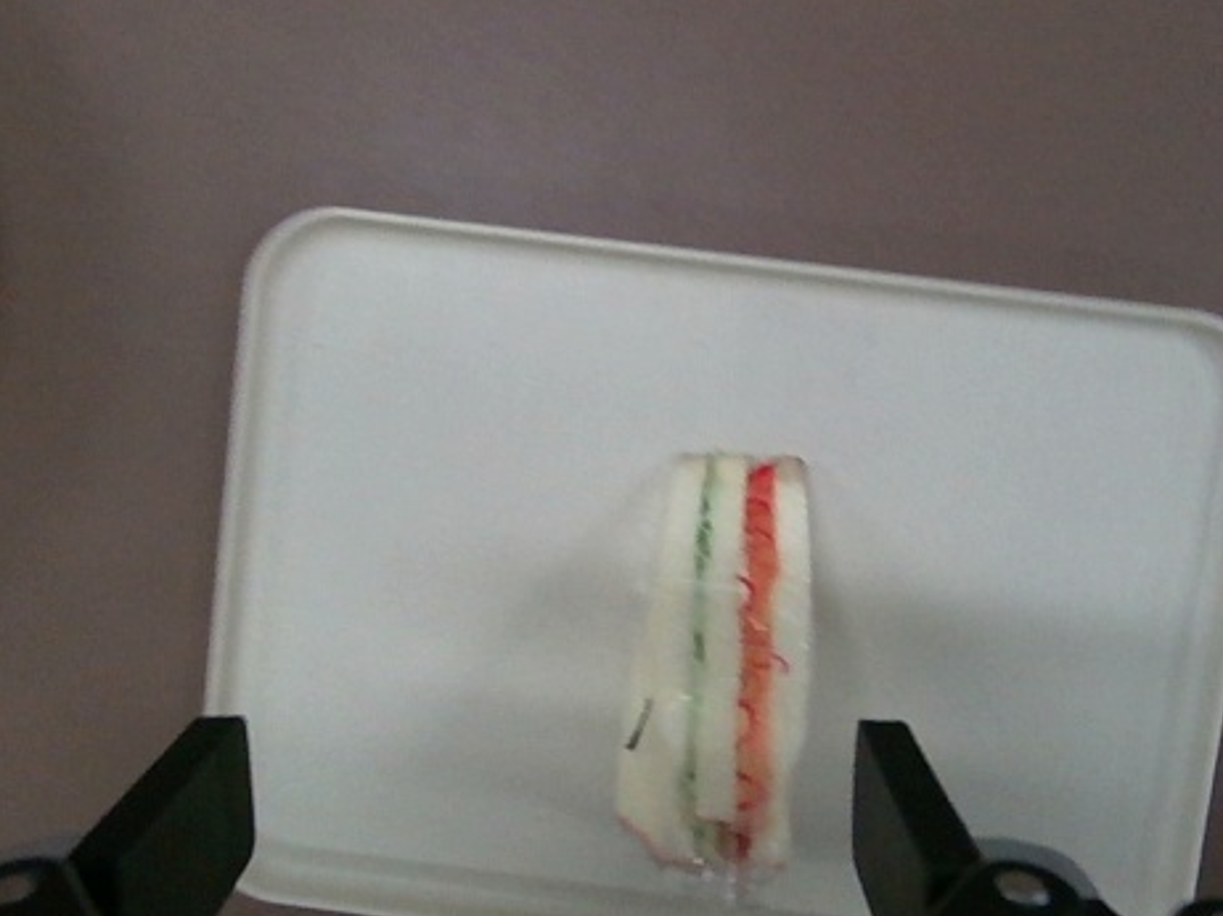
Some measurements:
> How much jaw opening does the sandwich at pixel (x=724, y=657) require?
About 63 mm.
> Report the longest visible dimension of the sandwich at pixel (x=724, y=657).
Roughly 146 mm at its longest.
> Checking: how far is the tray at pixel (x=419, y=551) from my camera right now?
The tray at pixel (x=419, y=551) sits about 390 mm away.
